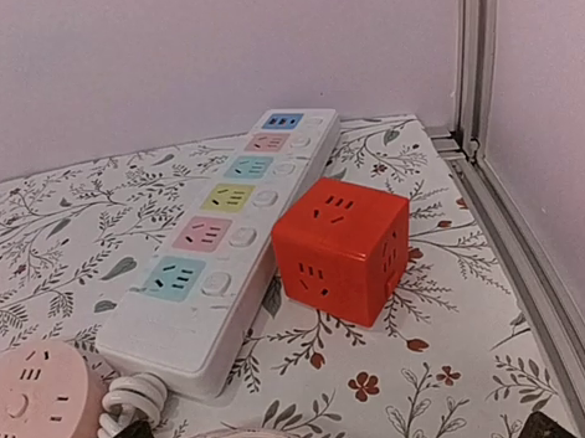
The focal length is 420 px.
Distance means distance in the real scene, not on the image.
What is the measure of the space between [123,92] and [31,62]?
123 mm

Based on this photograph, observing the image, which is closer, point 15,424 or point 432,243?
point 15,424

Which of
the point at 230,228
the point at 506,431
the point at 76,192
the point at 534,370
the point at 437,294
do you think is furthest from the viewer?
the point at 76,192

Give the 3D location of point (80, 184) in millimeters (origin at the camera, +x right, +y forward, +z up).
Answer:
(-242, 442, 40)

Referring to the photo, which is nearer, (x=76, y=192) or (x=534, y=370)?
(x=534, y=370)

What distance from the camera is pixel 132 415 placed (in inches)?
7.40

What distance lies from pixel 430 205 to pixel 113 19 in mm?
361

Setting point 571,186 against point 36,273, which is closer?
point 571,186

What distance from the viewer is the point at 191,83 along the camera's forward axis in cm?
43.0

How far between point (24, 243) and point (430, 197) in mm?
384

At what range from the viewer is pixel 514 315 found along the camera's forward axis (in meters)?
0.23

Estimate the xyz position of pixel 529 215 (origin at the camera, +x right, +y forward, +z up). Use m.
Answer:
(0.217, 0.348, 0.004)

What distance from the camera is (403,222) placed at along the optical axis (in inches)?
9.30

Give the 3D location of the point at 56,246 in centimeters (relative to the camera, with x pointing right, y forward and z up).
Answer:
(-22.1, 35.4, -2.4)

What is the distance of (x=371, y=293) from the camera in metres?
0.22

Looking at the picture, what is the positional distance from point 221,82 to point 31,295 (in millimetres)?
280

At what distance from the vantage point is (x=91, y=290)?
0.30 m

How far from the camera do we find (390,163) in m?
0.38

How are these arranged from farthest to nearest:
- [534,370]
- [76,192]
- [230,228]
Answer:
[76,192] > [230,228] > [534,370]

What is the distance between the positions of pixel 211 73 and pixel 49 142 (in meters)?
0.23

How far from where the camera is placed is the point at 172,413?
21.3 centimetres

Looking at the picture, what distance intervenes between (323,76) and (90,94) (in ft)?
0.86

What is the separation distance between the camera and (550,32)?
0.26m
